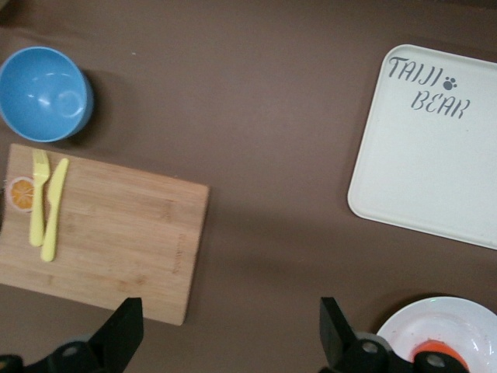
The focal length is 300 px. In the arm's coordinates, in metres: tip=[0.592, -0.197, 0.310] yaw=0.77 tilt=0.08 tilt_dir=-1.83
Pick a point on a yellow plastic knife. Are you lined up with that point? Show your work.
Yellow plastic knife: pixel (54, 194)
Spot straight below the gripper: (257, 202)
Offset right in the picture: about -0.326 m
Offset up in the picture: about 0.020 m
Picture right, in the arm's axes = (cos(yaw), sin(yaw)) = (cos(0.77), sin(0.77)) = (0.718, 0.696)
Picture up, in the arm's axes = (-sin(yaw), cos(yaw)) = (-0.696, 0.718)
Move = offset right * picture right + offset up * picture up = -0.326 * (0.718, 0.696) + 0.020 * (-0.696, 0.718) = (-0.248, -0.213) m
Goal = tip + move = (0.592, -0.197) + (-0.248, -0.213) = (0.344, -0.410) m
Length of the move = sqrt((-0.248)^2 + (-0.213)^2) = 0.327 m
Lined up (within 0.02 m)? 0.327 >= 0.02, so no
